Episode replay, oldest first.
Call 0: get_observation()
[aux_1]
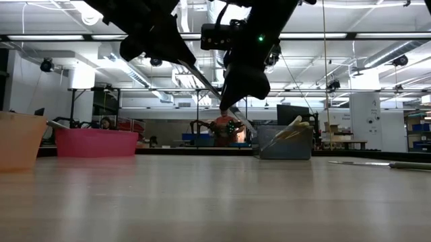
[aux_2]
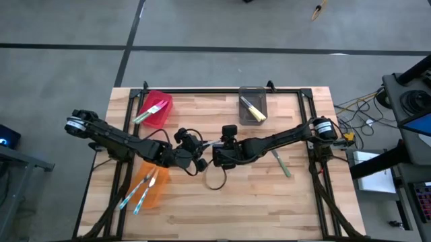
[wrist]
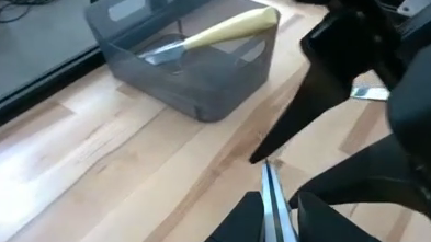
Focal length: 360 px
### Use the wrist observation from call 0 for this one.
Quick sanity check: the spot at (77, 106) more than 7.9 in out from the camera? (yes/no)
yes

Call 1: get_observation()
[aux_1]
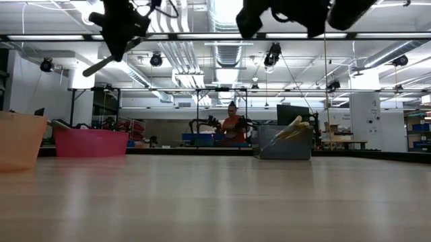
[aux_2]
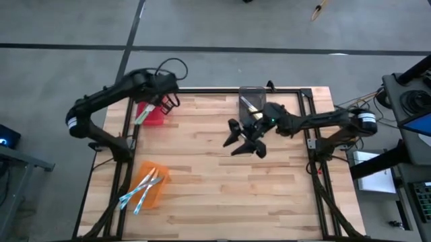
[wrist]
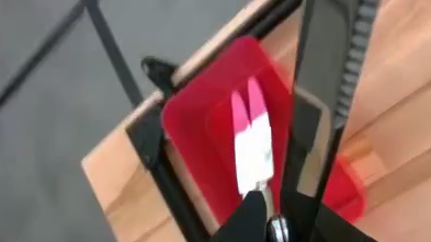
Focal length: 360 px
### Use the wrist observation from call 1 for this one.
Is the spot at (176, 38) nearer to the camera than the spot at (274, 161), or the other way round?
the spot at (274, 161)

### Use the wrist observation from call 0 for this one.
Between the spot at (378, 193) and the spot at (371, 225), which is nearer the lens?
the spot at (378, 193)

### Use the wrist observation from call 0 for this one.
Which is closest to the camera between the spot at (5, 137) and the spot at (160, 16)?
the spot at (5, 137)

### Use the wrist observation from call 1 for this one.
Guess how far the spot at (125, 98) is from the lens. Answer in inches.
65.0 in

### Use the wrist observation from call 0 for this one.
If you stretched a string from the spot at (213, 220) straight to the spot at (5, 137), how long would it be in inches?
9.7 in

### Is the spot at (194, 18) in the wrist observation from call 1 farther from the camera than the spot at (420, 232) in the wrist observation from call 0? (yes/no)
yes

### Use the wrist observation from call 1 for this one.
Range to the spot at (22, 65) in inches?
80.3 in

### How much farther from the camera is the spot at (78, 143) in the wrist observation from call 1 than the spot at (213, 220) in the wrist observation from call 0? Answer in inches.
59.0 in

